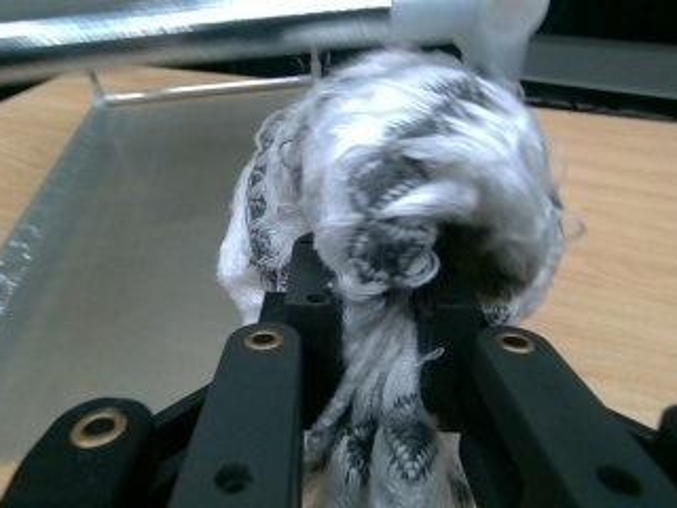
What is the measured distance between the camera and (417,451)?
75 mm

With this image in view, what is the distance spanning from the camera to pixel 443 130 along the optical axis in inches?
3.02

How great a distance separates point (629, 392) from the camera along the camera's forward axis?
0.229 metres

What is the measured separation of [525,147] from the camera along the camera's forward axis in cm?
8.1

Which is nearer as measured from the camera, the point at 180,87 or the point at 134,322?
the point at 134,322

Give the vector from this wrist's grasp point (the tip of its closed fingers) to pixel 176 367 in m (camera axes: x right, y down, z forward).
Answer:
(-0.095, 0.056, 0.140)

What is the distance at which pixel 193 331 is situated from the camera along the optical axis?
27.1cm

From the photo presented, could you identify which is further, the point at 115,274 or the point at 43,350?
the point at 115,274

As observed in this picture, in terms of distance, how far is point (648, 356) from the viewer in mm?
244

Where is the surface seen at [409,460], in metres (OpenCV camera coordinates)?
(0.011, 0.033, 0.075)

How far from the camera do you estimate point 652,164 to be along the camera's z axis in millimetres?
388

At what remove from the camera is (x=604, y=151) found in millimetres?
409

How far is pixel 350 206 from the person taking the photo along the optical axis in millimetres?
75

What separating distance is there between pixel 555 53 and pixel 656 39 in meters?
0.294

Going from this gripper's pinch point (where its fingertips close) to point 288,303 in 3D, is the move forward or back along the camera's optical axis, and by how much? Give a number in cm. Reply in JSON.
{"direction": "back", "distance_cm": 3.5}

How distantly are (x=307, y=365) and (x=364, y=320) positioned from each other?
1.3cm

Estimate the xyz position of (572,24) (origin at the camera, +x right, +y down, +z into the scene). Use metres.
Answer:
(0.772, -0.759, 1.531)

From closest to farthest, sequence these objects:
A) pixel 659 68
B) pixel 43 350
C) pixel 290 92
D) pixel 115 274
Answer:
pixel 43 350 → pixel 115 274 → pixel 290 92 → pixel 659 68

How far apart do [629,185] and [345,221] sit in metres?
0.371

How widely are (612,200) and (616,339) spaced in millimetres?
142

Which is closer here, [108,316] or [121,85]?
[108,316]

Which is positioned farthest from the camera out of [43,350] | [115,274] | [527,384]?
[115,274]

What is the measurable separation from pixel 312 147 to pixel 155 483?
0.059 m

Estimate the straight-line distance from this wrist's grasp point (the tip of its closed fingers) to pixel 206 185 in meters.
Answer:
0.315

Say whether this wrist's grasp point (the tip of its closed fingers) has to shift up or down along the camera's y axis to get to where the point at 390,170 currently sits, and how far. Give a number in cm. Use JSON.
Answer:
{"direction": "up", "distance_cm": 2.0}

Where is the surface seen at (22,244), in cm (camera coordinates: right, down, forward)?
(-24.4, -0.7, 34.5)

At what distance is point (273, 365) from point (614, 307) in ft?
0.875
